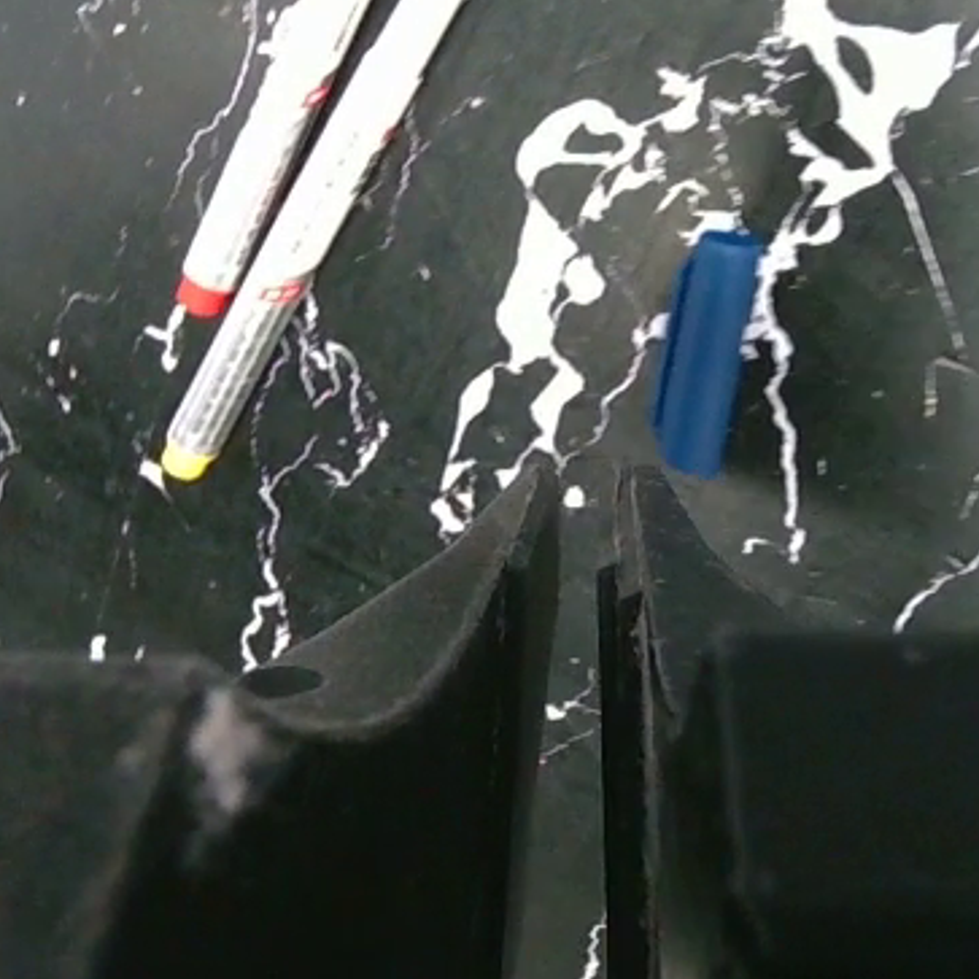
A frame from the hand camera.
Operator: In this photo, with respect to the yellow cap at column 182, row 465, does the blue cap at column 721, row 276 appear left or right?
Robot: Right
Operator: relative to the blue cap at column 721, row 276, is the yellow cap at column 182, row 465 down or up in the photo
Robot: Down
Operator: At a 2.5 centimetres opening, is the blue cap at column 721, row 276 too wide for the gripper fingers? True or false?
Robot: False
